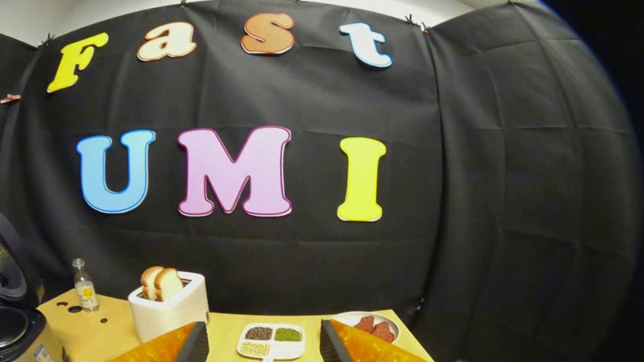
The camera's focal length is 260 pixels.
Query: Find the real distance, not the image one, between pixel (65, 153) and pixel (401, 220).
Result: 125.1 centimeters
Query: Is it the case that pixel (338, 32) lies farther from the camera than the small bottle at (83, 285)? (Y/N)
Result: Y
Query: Determine the distance from the small bottle at (83, 285) to the white toaster at (166, 308).
Result: 34.7 centimeters
Query: Tell which is farther away: the white toaster at (166, 308) or pixel (239, 195).
Result: pixel (239, 195)
